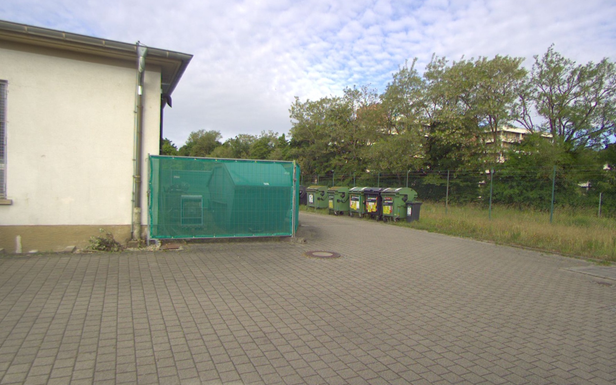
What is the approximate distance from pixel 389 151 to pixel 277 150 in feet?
120

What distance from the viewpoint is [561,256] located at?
28.9ft

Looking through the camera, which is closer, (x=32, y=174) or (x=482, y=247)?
(x=32, y=174)

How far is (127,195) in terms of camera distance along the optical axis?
332 inches

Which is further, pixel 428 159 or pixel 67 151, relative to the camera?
pixel 428 159

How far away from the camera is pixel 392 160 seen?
36.7 m

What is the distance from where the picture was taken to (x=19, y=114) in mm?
7492

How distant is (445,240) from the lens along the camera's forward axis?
421 inches

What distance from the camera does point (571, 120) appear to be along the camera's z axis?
27750 mm

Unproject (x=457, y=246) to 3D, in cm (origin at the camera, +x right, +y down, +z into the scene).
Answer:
(370, 130, 969)

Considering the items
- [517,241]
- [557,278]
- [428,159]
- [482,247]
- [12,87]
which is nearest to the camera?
[557,278]

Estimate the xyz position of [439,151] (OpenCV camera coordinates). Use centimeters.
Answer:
(1269, -377, 3802)

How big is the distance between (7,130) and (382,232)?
9505 millimetres

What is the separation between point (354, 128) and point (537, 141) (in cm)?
2969

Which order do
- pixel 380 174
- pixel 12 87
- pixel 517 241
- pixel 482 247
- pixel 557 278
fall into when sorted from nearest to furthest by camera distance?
1. pixel 557 278
2. pixel 12 87
3. pixel 482 247
4. pixel 517 241
5. pixel 380 174

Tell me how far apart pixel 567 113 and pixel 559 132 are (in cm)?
370

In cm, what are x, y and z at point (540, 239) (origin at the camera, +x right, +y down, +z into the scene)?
(618, 120, 1046)

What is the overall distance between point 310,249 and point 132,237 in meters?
3.91

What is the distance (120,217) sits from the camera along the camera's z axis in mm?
8363

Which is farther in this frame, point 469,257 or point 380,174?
point 380,174

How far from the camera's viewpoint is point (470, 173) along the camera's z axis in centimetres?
3514

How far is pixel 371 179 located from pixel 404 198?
32332 mm

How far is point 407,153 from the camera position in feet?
122
